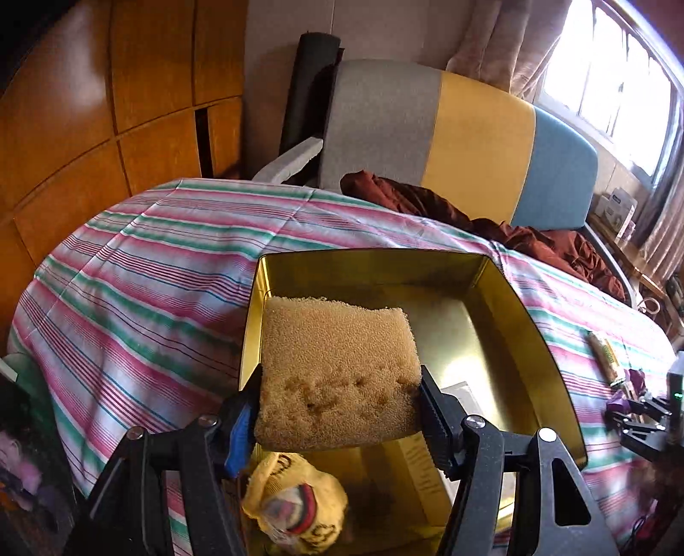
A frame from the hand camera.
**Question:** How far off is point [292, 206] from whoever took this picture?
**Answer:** The depth at point [292, 206] is 16.8 inches.

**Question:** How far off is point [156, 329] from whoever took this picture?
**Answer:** From where the picture was taken, point [156, 329] is about 9.5 inches away.

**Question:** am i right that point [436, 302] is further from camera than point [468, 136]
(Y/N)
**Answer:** N

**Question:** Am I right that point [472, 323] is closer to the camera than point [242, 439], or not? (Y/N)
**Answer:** N

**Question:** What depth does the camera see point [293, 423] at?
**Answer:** Relative to the camera, point [293, 423] sits at a depth of 3.2 inches.

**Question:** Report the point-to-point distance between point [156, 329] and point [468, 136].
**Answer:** The 3D distance between point [156, 329] and point [468, 136] comes to 38.8 inches.

